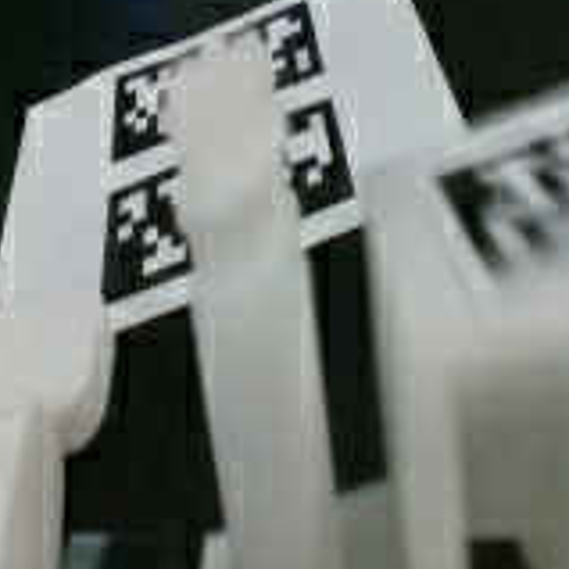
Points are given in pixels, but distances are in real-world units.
Give an estimate of the distance between the spot at x=513, y=98 and the spot at x=402, y=130. No need to be exact. Write numbers in words.
Five centimetres.
Which one is deeper in the image, the spot at x=105, y=427 or the spot at x=173, y=59?
The spot at x=173, y=59.
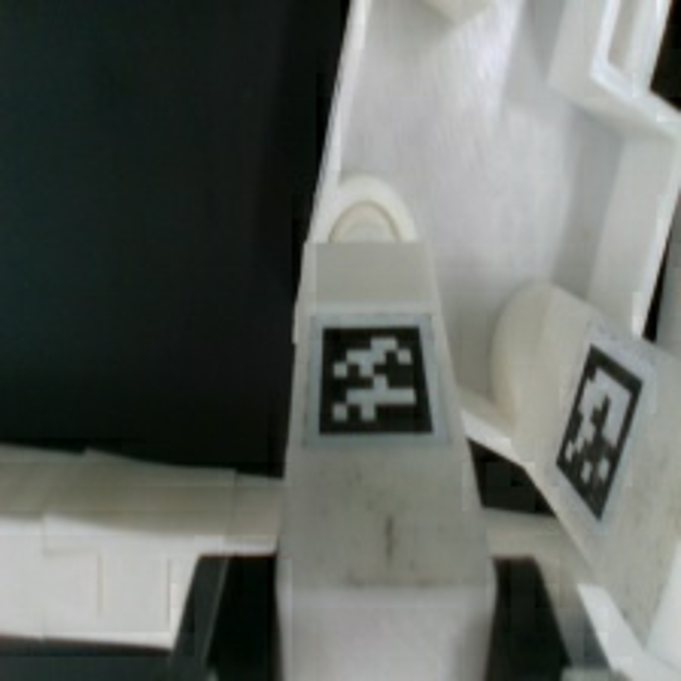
Give an estimate of the distance between the spot at x=603, y=186 and the spot at x=472, y=445. No need to be exact. Write numbers in words.
Seven centimetres.
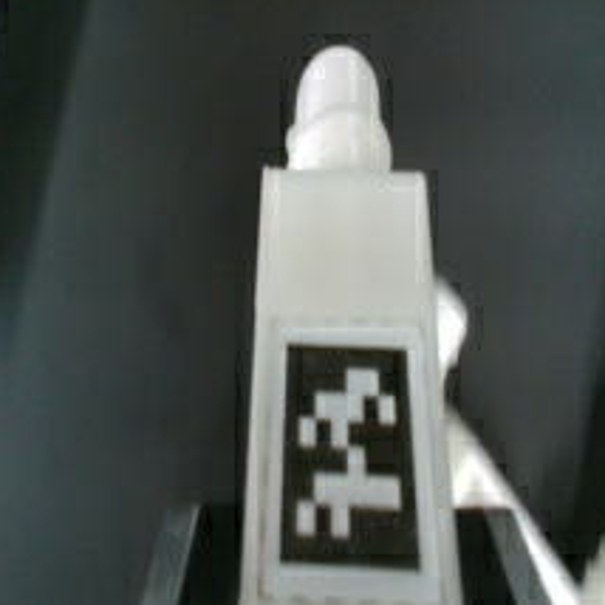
Give an estimate of the distance between the spot at x=168, y=332 and the spot at x=552, y=114. No need to be exact. Write numbers in words.
Fourteen centimetres.
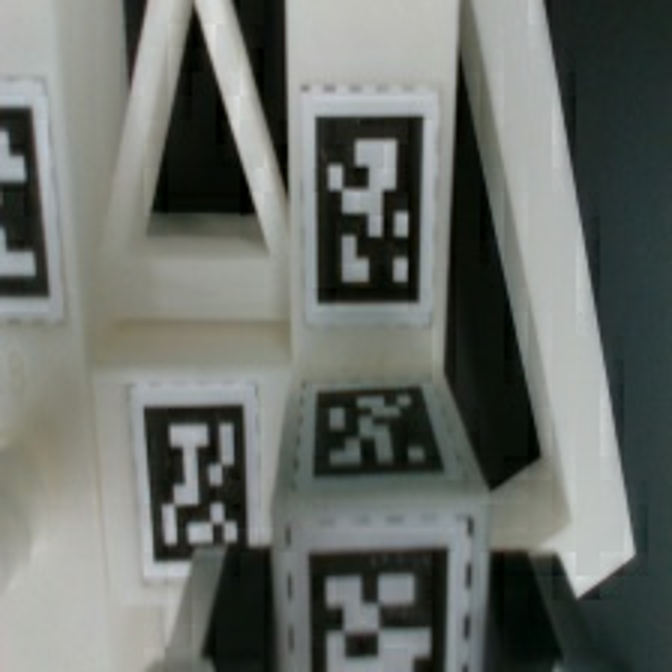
Give an estimate of the distance between the spot at x=181, y=193 and the spot at x=46, y=613. No need to be exact. Write numbers in words.
Eleven centimetres.
